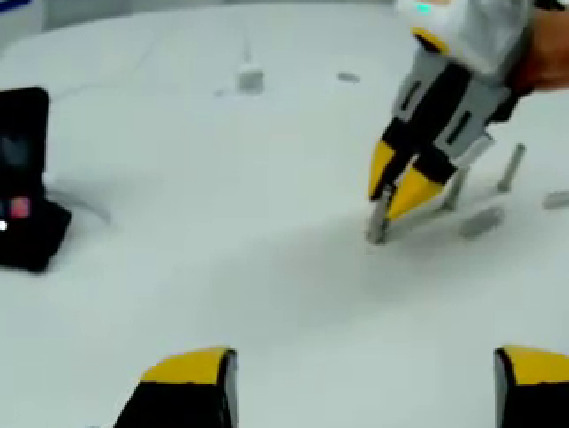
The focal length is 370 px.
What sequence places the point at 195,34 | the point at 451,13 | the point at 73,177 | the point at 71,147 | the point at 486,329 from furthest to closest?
the point at 195,34 → the point at 71,147 → the point at 73,177 → the point at 486,329 → the point at 451,13

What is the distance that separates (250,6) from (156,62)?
0.481 meters

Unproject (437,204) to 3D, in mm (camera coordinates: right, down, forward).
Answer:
(151, -8, 351)

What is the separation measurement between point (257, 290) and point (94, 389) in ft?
0.467

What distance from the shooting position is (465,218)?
338mm

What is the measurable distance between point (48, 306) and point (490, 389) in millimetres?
329

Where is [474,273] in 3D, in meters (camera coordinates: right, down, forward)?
(0.158, 0.054, 0.287)

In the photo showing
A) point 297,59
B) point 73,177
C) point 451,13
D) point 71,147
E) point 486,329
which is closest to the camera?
point 451,13

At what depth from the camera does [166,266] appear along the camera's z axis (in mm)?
287

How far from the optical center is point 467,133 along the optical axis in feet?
0.726

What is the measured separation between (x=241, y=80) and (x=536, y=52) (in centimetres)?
37.8

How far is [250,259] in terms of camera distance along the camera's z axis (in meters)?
0.297

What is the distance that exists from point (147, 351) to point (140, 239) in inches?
4.10

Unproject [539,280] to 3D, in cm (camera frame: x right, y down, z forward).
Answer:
(22.4, 6.6, 27.6)

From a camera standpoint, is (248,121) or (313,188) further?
(248,121)

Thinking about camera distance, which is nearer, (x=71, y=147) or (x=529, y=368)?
(x=529, y=368)

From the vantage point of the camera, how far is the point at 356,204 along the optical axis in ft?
1.141

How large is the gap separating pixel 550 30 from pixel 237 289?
0.289 meters

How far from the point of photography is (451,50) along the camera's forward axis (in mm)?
187

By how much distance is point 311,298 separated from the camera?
271 millimetres

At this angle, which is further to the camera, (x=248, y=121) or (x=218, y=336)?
(x=248, y=121)

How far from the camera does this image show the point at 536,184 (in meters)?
0.381

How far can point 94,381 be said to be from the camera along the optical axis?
0.695ft
